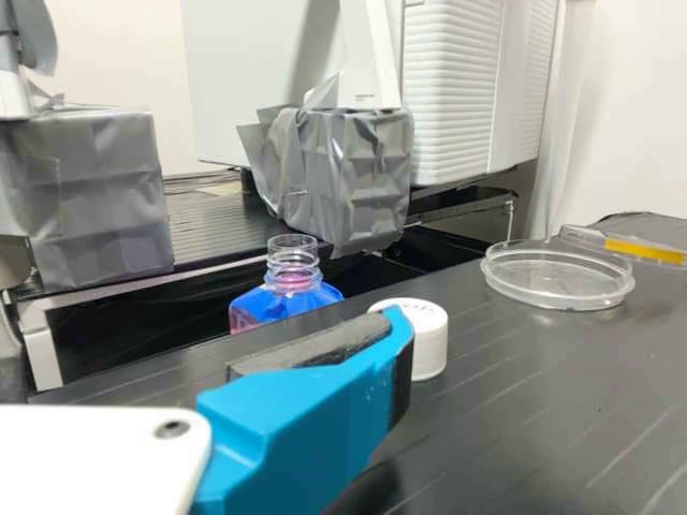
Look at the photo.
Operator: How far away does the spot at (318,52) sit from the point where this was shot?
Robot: approx. 0.490 meters
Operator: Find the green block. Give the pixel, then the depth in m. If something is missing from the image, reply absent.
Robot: absent
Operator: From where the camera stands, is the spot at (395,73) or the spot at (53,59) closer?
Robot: the spot at (53,59)
